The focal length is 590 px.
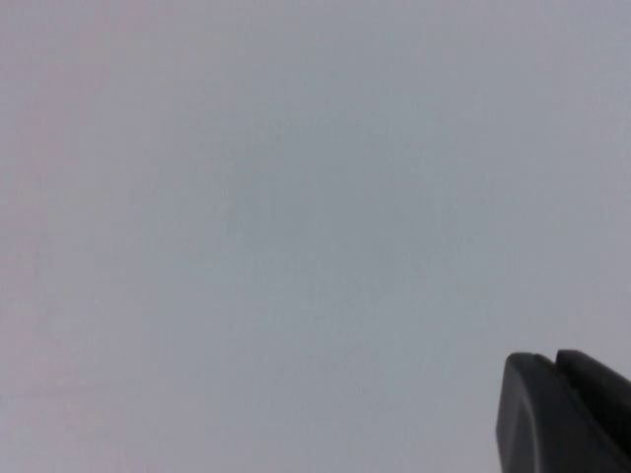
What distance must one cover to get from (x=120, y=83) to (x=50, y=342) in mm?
157

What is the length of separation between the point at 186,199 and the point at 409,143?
0.134m

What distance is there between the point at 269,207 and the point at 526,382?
26.0 centimetres

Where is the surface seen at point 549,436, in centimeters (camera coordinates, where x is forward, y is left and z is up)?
(8.1, -3.2, -2.6)

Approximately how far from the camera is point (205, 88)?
0.351 metres

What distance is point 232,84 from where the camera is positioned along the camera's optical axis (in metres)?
0.350

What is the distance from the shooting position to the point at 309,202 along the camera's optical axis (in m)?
0.345

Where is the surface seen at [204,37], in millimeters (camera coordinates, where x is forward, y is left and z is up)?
(353, 63, 122)

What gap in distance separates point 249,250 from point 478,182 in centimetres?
13.7

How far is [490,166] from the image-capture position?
0.343 metres

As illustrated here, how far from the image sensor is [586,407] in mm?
91

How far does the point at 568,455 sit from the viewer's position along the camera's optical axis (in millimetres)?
76

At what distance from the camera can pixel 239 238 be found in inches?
13.61

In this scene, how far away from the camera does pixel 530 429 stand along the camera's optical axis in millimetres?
87

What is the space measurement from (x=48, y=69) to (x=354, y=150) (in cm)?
18.6

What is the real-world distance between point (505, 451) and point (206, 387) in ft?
0.841

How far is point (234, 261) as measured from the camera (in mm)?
345

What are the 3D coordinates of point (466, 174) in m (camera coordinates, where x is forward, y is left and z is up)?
(0.343, -0.089, 0.040)
